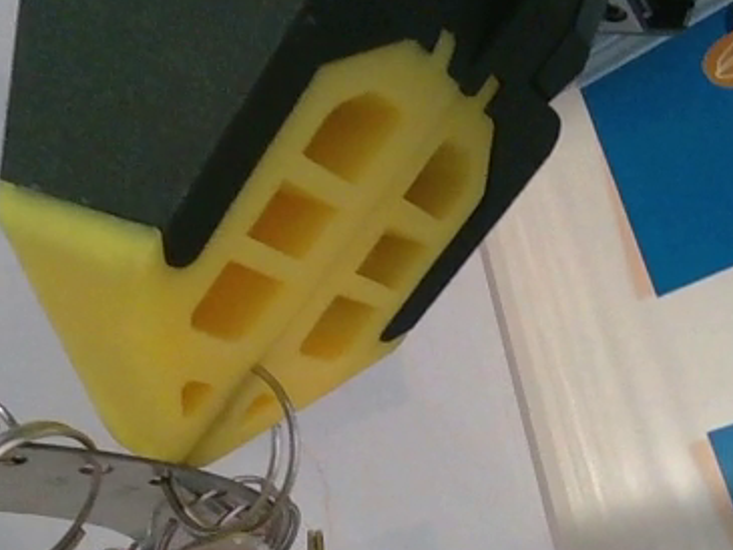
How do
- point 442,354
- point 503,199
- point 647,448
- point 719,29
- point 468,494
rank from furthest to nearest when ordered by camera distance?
point 719,29
point 647,448
point 442,354
point 468,494
point 503,199

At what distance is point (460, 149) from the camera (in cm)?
10.2

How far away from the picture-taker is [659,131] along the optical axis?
0.749 m

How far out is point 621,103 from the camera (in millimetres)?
787

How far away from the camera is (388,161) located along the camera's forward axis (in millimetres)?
93

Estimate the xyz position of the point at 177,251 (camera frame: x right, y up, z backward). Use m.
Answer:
(-0.020, 0.002, -0.082)

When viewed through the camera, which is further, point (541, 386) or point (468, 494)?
point (541, 386)

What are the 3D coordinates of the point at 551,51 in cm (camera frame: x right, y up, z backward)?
(2.3, 2.7, -10.2)

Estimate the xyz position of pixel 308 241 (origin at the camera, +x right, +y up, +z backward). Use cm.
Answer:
(-0.7, 0.4, -9.4)

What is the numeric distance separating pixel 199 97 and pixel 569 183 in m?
0.736

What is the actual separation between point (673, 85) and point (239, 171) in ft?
2.487

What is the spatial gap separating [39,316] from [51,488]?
0.691 feet

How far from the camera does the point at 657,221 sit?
71.2cm

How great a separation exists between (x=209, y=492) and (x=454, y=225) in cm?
5.0

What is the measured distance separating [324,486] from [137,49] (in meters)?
0.331

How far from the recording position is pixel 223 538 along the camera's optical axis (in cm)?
10.5

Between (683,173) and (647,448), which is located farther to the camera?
(683,173)

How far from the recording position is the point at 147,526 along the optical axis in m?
0.109

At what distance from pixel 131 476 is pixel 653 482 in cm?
59.4

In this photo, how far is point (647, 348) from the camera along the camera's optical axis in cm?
67.0

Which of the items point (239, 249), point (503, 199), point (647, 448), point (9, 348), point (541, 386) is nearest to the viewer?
point (239, 249)

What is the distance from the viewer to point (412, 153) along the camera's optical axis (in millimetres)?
96

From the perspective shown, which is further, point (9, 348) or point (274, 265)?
point (9, 348)
